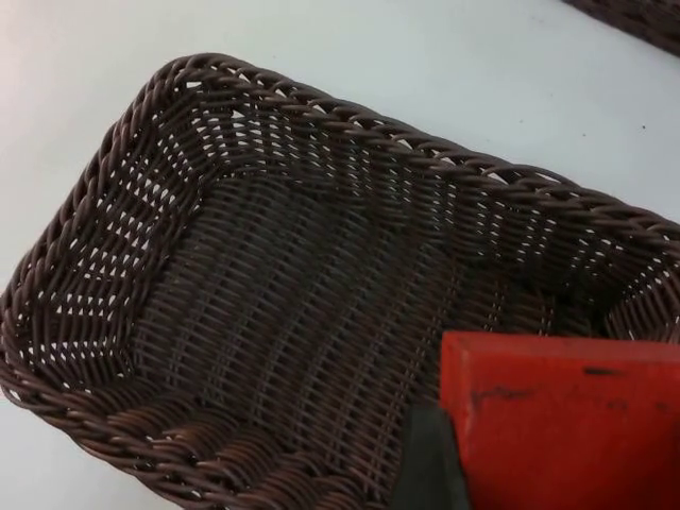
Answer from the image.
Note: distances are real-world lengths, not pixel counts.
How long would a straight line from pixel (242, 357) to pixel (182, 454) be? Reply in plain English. It comes to 6.8 cm.
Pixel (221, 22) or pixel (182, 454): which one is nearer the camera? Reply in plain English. That's pixel (182, 454).
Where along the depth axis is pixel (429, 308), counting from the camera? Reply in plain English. Approximately 32.5 cm.
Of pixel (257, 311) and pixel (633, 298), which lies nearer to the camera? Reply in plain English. That's pixel (633, 298).
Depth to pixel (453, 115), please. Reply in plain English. Around 37.2 cm.
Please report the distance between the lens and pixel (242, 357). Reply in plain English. Looks like 33.0 cm.
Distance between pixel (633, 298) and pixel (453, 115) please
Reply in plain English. They're about 14.6 cm apart.
